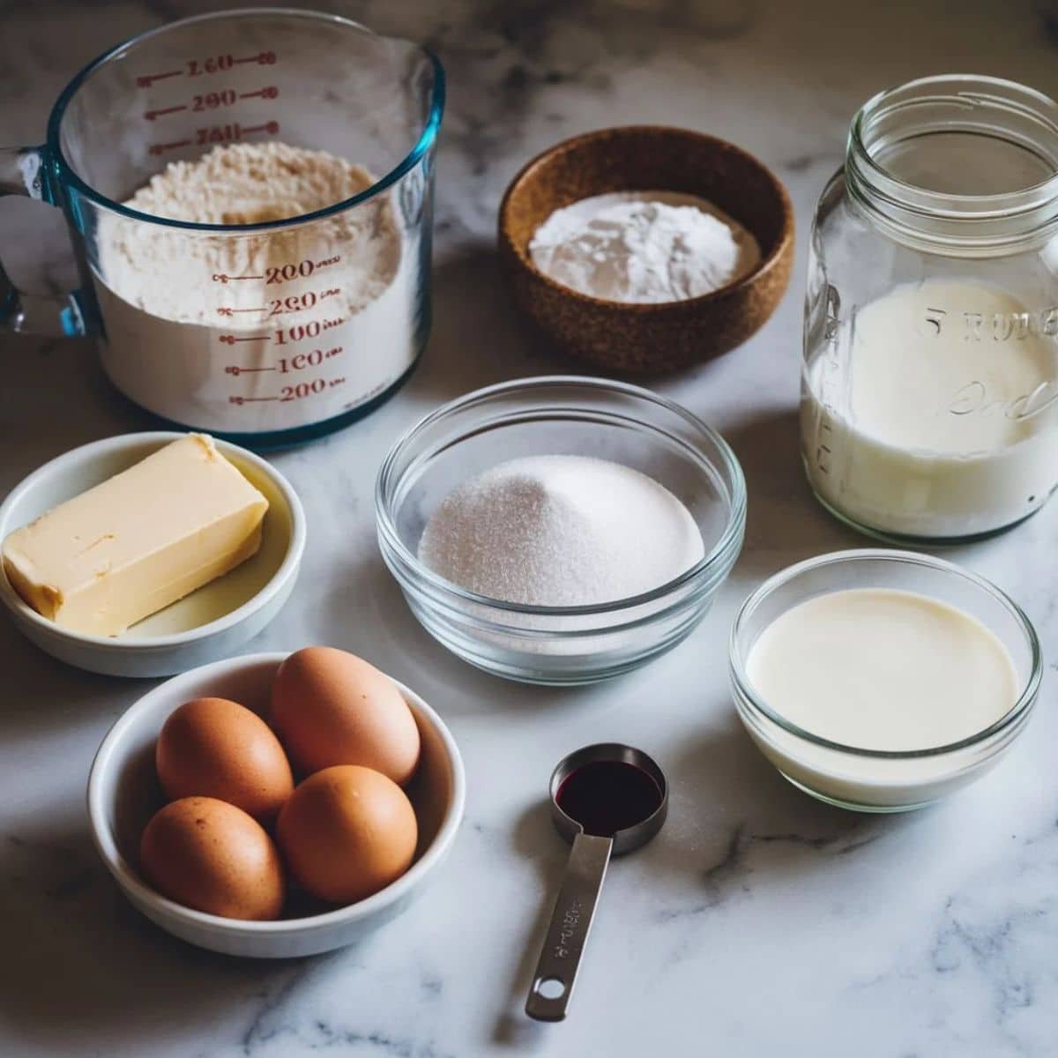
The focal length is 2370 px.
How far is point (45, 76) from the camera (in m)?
1.18
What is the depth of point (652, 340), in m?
0.99
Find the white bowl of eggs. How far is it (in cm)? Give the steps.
Pixel: (275, 802)
Edges: (91, 824), (462, 779)
Size in the image = sqrt((462 - 91)^2 + (824 - 779)^2) = 374 px
True size ≈ 12.7 cm
Distance from the camera = focal length * true size / size in the image = 2370 * 12.7 / 374 = 80.5 cm
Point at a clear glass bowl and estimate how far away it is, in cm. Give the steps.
Pixel: (560, 433)
Edges: (379, 531), (744, 512)
Size in the image = sqrt((744 - 379)^2 + (531 - 512)^2) = 365 px
True size ≈ 14.6 cm
Distance from the camera = focal length * true size / size in the image = 2370 * 14.6 / 365 = 94.8 cm
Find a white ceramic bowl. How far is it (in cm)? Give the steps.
Pixel: (142, 799)
Edges: (88, 786), (446, 850)
Size in the image = sqrt((446 - 88)^2 + (850 - 786)^2) = 364 px
True size ≈ 12.6 cm
Distance from the camera = focal length * true size / size in the image = 2370 * 12.6 / 364 = 82.0 cm
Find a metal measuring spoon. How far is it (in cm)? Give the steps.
Pixel: (596, 831)
Edges: (540, 1020), (625, 747)
Size in the image = sqrt((625 - 540)^2 + (1020 - 747)^2) = 286 px
True size ≈ 10.1 cm
Distance from the camera = focal length * true size / size in the image = 2370 * 10.1 / 286 = 83.7 cm
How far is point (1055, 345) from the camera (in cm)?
89.3
